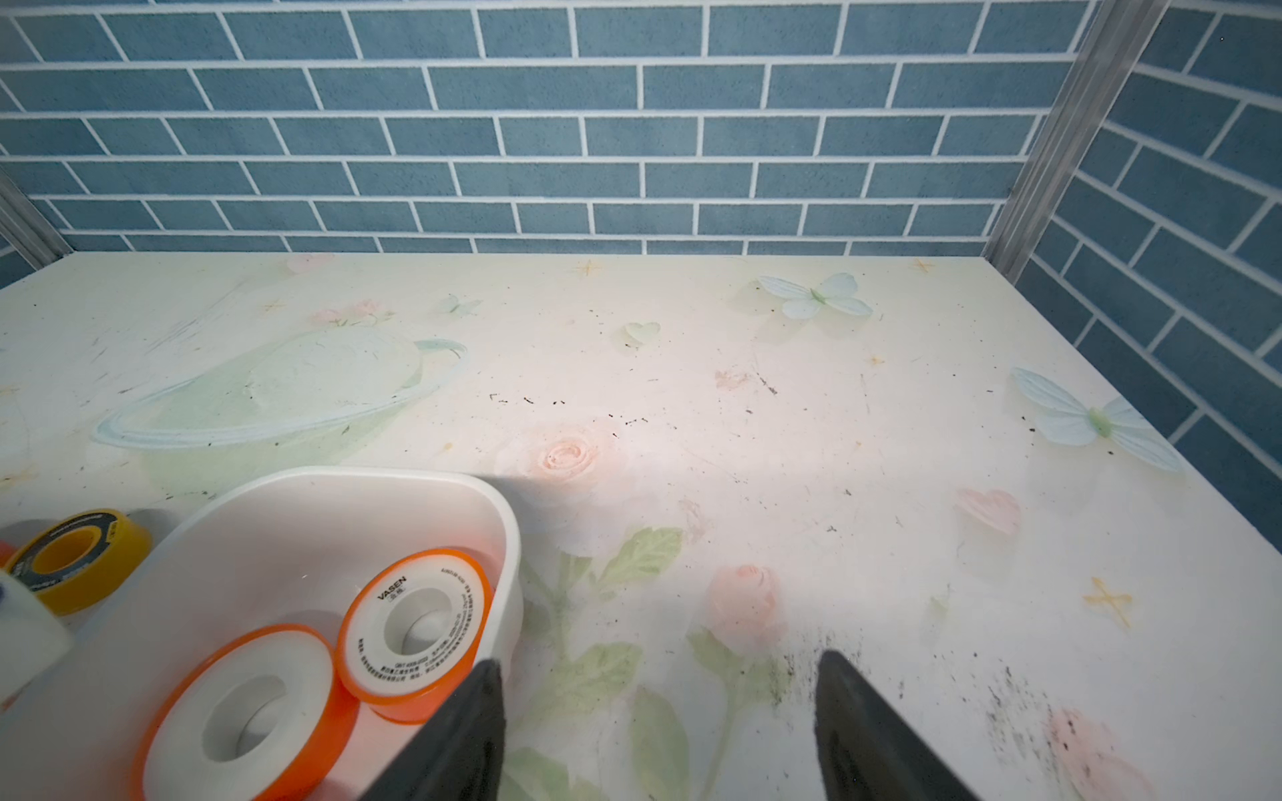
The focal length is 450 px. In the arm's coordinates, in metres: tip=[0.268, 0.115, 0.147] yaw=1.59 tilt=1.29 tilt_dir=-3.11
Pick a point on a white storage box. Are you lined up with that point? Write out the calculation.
White storage box: at (274, 557)
Spot straight below the gripper: below the picture
Gap right in the picture ≈ -0.213 m
Gap up in the picture ≈ 0.094 m
Picture right, in the arm's axes = (cos(yaw), sin(yaw)) = (cos(1.59), sin(1.59)) = (-0.019, 1.000)
Picture up, in the arm's axes = (-sin(yaw), cos(yaw)) = (-1.000, -0.019)
Move = gap right * picture right + gap up * picture up = -0.213 * (-0.019, 1.000) + 0.094 * (-1.000, -0.019) = (-0.090, -0.215) m
New position = tip + move = (0.268, 0.115) + (-0.090, -0.215) = (0.178, -0.100) m
Length of the move = sqrt((-0.090)^2 + (-0.215)^2) = 0.233 m
Lined up (within 0.02 m)? 0.233 >= 0.02, so no
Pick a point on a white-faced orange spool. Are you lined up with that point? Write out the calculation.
White-faced orange spool: at (416, 615)
Spot straight below the gripper: below the picture
Gap right in the picture ≈ -0.126 m
Gap up in the picture ≈ 0.067 m
Picture right, in the arm's axes = (cos(yaw), sin(yaw)) = (cos(1.59), sin(1.59)) = (-0.019, 1.000)
Picture up, in the arm's axes = (-sin(yaw), cos(yaw)) = (-1.000, -0.019)
Move = gap right * picture right + gap up * picture up = -0.126 * (-0.019, 1.000) + 0.067 * (-1.000, -0.019) = (-0.065, -0.127) m
New position = tip + move = (0.268, 0.115) + (-0.065, -0.127) = (0.203, -0.012) m
Length of the move = sqrt((-0.065)^2 + (-0.127)^2) = 0.143 m
Lined up (within 0.02 m)? 0.143 >= 0.02, so no
